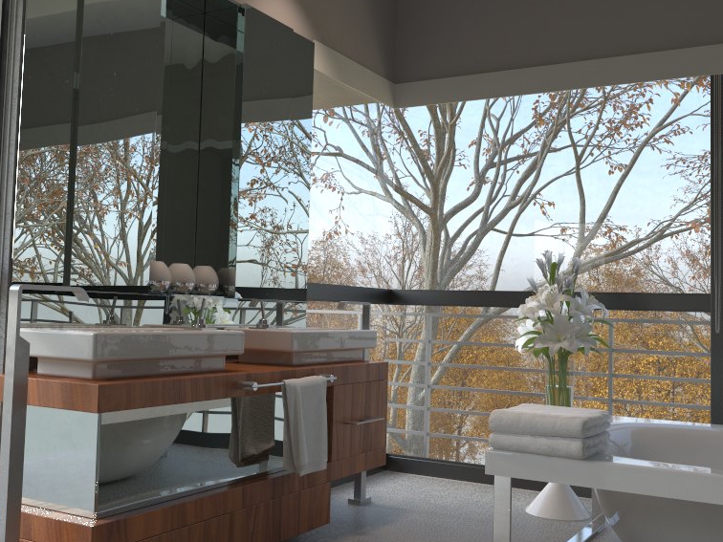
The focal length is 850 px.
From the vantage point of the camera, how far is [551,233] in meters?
6.81

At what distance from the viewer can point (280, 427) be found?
3.32 m

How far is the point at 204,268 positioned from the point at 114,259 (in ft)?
2.05

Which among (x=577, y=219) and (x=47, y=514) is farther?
(x=577, y=219)

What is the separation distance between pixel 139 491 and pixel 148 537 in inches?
5.6

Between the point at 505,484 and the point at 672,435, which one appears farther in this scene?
the point at 672,435

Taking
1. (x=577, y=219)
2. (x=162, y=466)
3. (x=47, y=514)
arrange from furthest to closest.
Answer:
(x=577, y=219) > (x=162, y=466) > (x=47, y=514)

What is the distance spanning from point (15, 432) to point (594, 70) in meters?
3.49

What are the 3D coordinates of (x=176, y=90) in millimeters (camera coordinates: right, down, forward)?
(-822, -803, 3722)

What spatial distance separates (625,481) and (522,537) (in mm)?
1189

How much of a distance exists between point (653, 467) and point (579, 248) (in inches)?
570

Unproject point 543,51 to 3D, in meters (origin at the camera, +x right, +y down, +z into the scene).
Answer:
(1.01, -1.22, 4.74)

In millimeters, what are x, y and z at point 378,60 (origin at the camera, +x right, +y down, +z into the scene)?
(98, -1240, 4980)

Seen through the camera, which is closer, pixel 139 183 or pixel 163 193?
pixel 139 183

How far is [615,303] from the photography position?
4.51 m

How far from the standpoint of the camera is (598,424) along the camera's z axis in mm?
2762

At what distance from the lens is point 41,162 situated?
2.80m

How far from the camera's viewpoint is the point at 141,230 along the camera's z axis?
3195 millimetres

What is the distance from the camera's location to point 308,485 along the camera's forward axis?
3.41 m

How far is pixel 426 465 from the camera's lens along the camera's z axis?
497cm

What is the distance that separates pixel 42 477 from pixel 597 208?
4960 millimetres

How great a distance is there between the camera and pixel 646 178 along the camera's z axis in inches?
252

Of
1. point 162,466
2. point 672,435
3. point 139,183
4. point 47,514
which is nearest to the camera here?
point 47,514
